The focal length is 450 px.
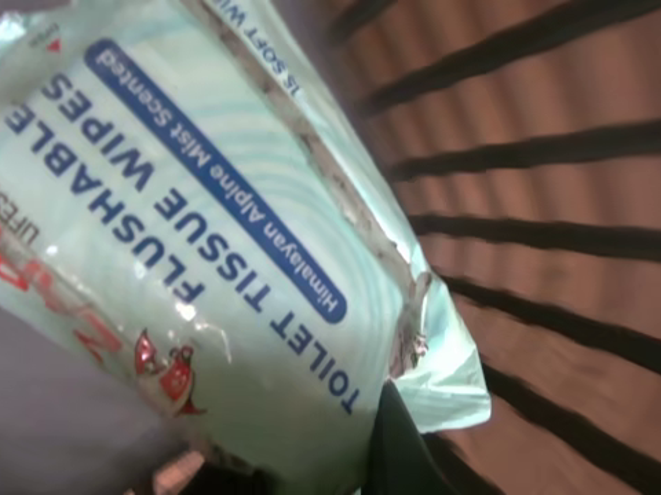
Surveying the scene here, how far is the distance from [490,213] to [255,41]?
135mm

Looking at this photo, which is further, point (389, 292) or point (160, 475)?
point (160, 475)

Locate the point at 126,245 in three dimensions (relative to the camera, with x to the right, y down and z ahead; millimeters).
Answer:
(-32, 0, 68)

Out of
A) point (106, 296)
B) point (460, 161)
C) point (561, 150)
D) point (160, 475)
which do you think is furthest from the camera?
point (160, 475)

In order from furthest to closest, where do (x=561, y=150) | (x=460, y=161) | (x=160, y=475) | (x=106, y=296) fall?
1. (x=160, y=475)
2. (x=460, y=161)
3. (x=561, y=150)
4. (x=106, y=296)

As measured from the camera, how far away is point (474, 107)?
0.529 feet

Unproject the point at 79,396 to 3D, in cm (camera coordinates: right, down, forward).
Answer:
(-11.8, 7.0, 20.4)

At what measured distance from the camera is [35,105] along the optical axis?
69 mm

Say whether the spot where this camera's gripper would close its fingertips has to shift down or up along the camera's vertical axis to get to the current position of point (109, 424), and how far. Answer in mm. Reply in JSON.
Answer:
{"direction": "down", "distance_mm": 51}

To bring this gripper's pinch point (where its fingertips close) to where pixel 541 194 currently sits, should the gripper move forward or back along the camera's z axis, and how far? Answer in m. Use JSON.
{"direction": "forward", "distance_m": 0.067}

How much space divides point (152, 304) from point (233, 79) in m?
0.040

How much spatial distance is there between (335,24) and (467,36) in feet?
0.215

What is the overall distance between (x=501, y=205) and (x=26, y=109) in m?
0.159

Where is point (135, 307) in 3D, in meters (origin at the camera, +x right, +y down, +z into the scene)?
(-0.031, 0.009, 0.069)

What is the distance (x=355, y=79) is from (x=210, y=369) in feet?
0.533

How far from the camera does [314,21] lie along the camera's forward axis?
0.198 meters

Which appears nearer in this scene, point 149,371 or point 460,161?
point 149,371

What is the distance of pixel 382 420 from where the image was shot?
0.237 feet

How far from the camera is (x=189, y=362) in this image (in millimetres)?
71

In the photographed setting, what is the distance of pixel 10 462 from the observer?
0.197 m

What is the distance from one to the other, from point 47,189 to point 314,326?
47 mm

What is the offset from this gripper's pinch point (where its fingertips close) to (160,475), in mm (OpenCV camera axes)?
(-77, 75, 115)

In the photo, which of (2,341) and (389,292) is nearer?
(389,292)

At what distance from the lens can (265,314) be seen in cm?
7.2

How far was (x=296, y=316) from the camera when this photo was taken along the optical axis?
2.86 inches

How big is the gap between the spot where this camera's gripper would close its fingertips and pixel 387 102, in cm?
14.0

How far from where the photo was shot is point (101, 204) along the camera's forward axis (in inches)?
2.66
